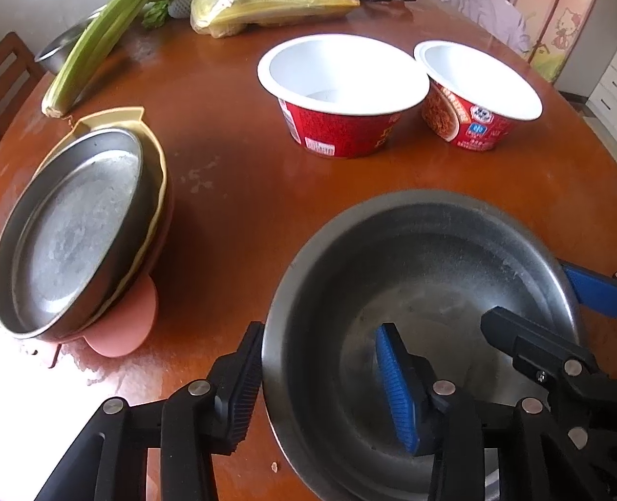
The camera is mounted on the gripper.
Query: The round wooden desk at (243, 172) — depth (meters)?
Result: Approx. 0.190 m
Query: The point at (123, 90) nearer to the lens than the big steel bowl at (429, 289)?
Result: No
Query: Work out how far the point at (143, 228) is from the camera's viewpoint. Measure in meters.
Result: Approx. 0.120 m
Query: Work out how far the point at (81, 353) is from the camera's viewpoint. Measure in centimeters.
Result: Approx. 13.4 cm
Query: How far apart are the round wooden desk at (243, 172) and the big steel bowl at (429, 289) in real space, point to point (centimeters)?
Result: Approx. 13.4 cm
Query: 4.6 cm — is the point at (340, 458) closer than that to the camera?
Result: No
